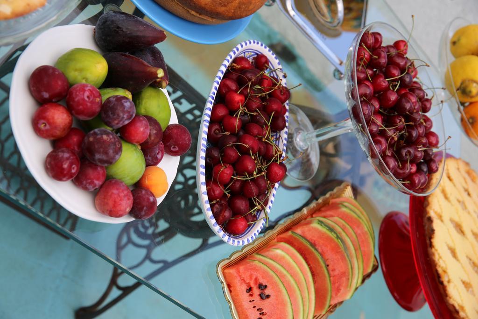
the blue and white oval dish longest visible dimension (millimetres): 260
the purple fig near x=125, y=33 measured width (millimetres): 40
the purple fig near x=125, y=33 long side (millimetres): 77
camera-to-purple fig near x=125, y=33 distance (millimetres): 540
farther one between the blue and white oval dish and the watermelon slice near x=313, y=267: watermelon slice
